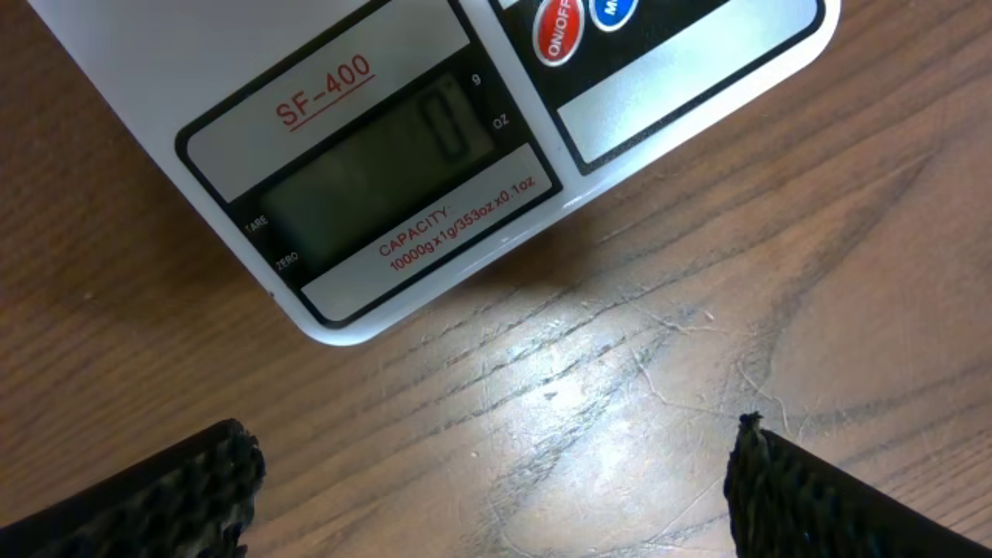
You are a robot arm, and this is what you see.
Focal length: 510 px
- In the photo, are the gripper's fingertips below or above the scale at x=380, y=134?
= below
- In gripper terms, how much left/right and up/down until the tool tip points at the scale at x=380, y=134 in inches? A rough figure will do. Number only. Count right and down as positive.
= [-1, -2]
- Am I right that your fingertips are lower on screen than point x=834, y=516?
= no
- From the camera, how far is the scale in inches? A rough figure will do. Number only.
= 4
